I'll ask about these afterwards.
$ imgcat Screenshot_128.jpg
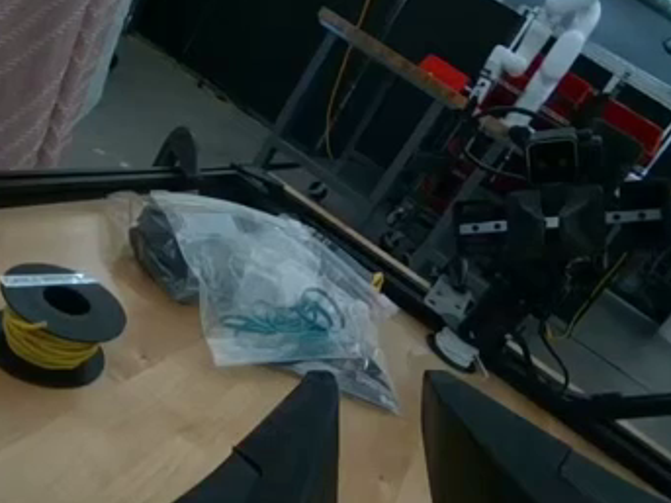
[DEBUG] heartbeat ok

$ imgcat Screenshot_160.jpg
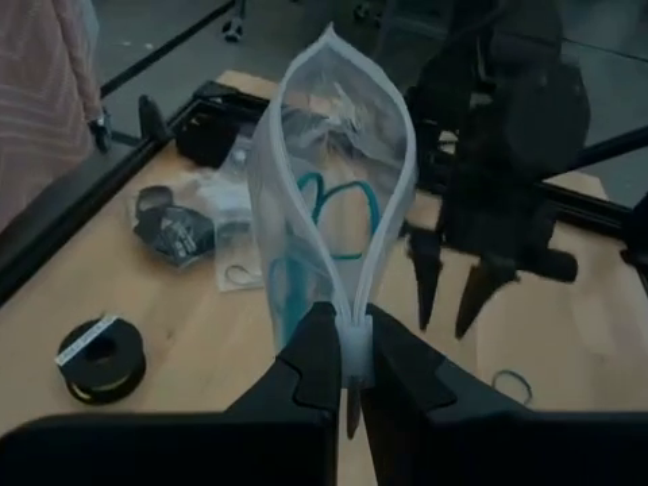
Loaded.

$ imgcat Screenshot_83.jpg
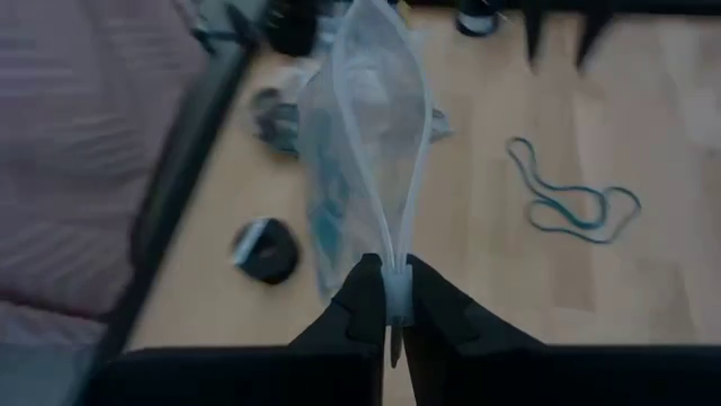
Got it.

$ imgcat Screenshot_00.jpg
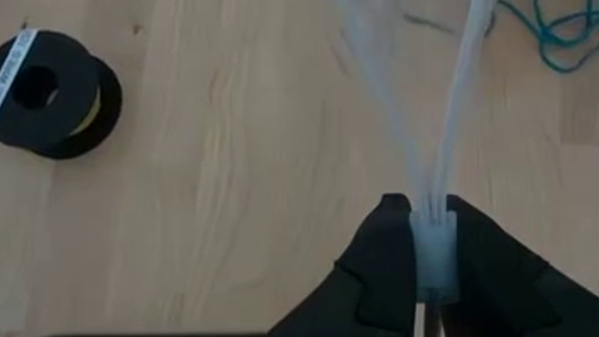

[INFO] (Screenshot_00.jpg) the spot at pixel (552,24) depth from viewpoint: 33 centimeters
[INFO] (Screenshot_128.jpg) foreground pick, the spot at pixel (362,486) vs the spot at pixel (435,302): The spot at pixel (362,486)
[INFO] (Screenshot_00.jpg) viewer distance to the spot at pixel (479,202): 31 centimeters
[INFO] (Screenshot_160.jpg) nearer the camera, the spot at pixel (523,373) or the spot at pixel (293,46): The spot at pixel (523,373)
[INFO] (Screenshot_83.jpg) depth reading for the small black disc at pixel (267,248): 39 centimeters
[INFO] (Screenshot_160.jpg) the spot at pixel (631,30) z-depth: 451 centimeters
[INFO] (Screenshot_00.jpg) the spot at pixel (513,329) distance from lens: 6 centimeters
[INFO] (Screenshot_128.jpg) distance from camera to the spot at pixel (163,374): 39 centimeters
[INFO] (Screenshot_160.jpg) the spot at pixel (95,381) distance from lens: 34 centimeters
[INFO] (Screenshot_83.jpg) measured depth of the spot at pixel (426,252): 40 centimeters
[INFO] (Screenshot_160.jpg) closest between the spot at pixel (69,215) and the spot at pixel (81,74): The spot at pixel (69,215)
